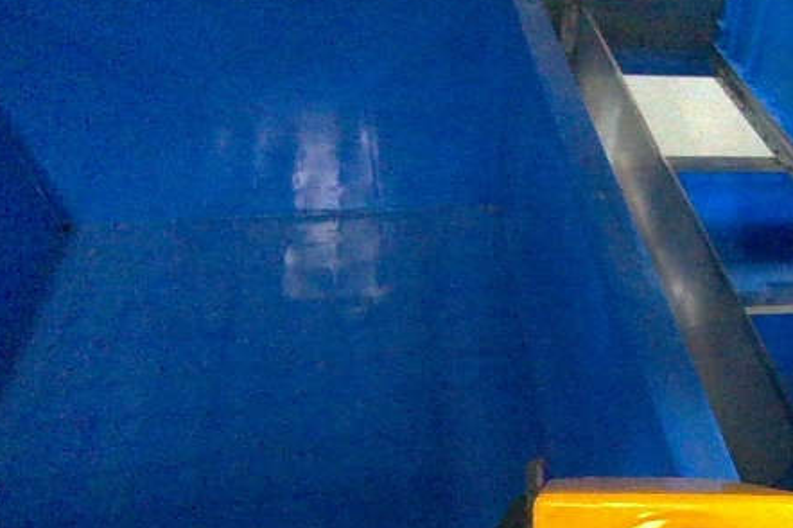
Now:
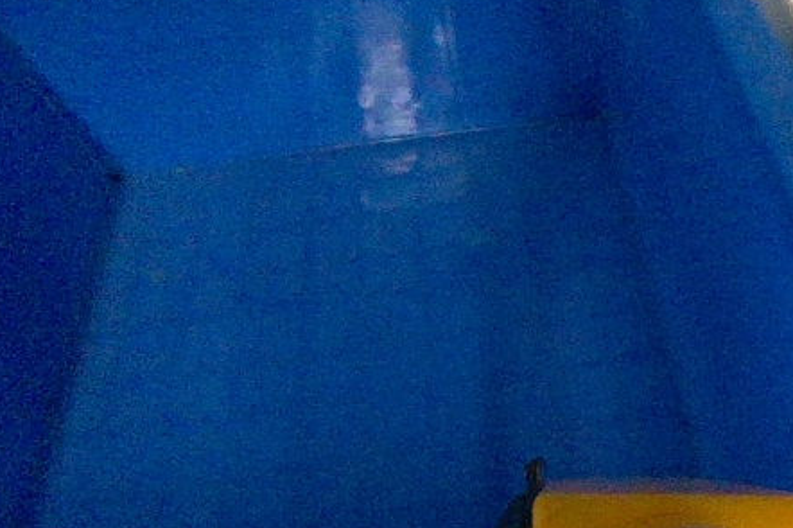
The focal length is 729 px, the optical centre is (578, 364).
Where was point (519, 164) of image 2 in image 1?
[423, 239]
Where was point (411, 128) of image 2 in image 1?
[335, 205]
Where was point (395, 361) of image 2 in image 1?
[302, 383]
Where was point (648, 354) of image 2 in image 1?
[517, 384]
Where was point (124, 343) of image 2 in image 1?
[59, 360]
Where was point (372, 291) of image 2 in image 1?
[288, 328]
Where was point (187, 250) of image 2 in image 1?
[126, 289]
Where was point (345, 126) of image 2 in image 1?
[278, 200]
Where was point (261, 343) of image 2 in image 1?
[184, 364]
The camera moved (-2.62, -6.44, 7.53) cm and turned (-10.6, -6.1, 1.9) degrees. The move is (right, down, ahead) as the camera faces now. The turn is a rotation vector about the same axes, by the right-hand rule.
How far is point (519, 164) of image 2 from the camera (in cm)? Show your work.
Same point in image 1: (423, 239)
Lens distortion: small
Corrected for the turn = (423, 239) rotated by (10.6, 6.1, -1.9) degrees = (491, 102)
Parallax in y = 102 − 164 = -62 px
Pixels from centre = 102 − 364 = -262 px
Depth = (focal length × move down − pixels from centre × move ahead) ÷ parallax = (729 × (-6.44) − (-262) × 7.53) ÷ (-62) = (-4694.76 − (-1972.86)) ÷ (-62) = -2721.9 ÷ (-62) = 43.9 cm
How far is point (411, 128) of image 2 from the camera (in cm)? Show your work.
Same point in image 1: (335, 205)
Lens distortion: small
Corrected for the turn = (335, 205) rotated by (10.6, 6.1, -1.9) degrees = (400, 71)
Parallax in y = 71 − 128 = -57 px
Pixels from centre = 71 − 364 = -293 px
Depth = (focal length × move down − pixels from centre × move ahead) ÷ parallax = (729 × (-6.44) − (-293) × 7.53) ÷ (-57) = (-4694.76 − (-2206.29)) ÷ (-57) = -2488.47 ÷ (-57) = 43.7 cm
